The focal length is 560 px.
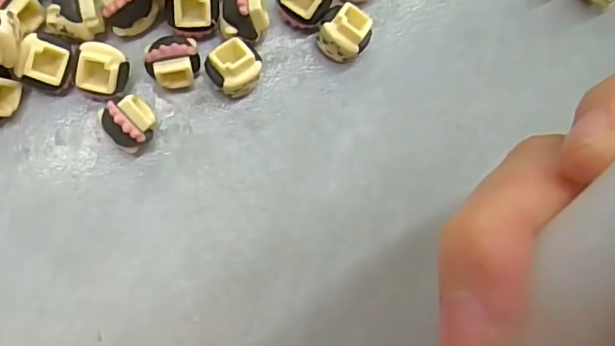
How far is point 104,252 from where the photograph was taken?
16.8 cm

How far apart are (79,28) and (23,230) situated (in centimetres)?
6.3

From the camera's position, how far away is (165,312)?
16.9cm

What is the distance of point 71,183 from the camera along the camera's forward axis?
0.548 feet

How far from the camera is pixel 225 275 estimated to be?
17.4 cm

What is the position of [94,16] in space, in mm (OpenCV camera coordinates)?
(-62, -46, 158)

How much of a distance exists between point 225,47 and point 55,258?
0.082 metres

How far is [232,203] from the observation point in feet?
0.574

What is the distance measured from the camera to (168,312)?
0.169 meters

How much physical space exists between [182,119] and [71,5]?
1.82 inches

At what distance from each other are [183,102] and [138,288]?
0.059 m

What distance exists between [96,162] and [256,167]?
0.050 meters

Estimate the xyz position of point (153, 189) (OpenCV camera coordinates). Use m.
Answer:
(-0.048, 0.005, 0.171)

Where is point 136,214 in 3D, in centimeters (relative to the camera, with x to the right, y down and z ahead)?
(-5.3, 1.3, 17.0)

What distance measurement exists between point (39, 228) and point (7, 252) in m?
0.011

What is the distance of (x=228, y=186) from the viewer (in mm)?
175

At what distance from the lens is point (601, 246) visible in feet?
0.301

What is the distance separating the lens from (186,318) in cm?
17.0
